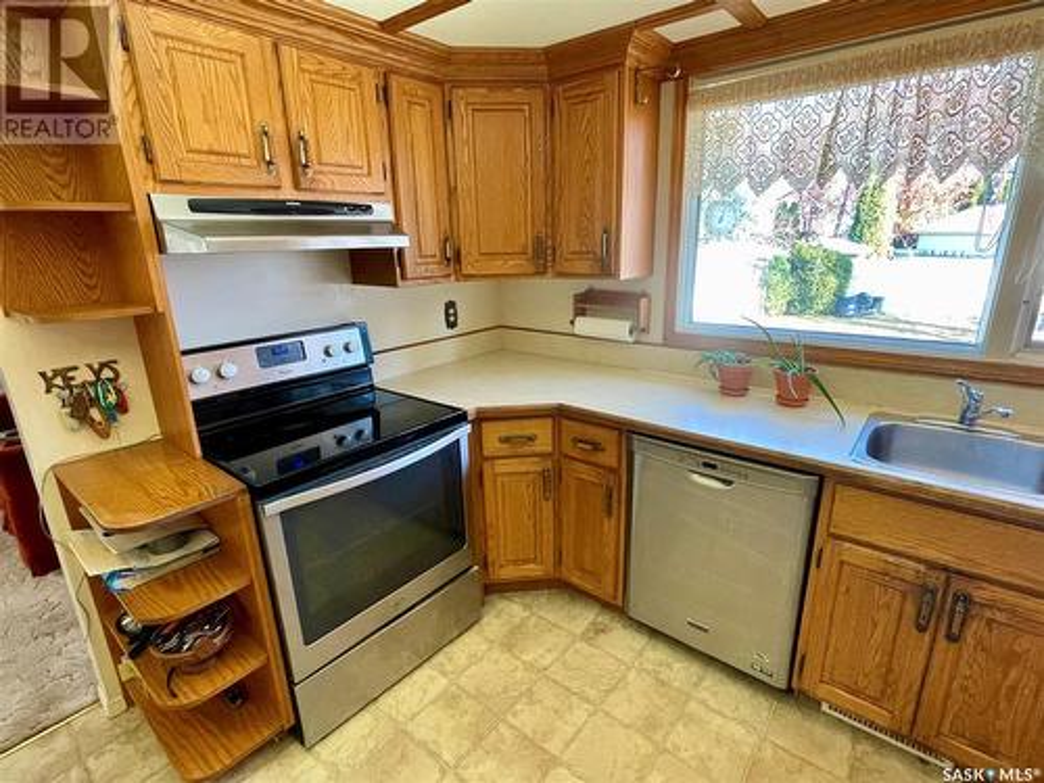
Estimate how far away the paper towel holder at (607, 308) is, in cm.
243.2
